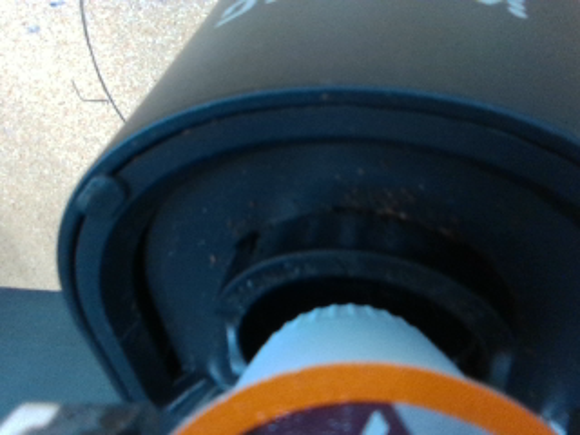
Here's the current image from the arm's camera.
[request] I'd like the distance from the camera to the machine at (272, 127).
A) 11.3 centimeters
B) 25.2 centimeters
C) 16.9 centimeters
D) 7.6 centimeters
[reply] D
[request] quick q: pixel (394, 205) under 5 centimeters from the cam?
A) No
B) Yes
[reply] A
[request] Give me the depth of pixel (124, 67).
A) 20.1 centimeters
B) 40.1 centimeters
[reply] B
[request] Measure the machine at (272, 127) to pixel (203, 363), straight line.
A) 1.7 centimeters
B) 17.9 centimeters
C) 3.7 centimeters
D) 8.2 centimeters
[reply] D
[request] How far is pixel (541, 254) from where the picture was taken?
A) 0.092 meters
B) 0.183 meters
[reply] A
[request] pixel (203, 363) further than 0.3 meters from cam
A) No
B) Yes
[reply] A
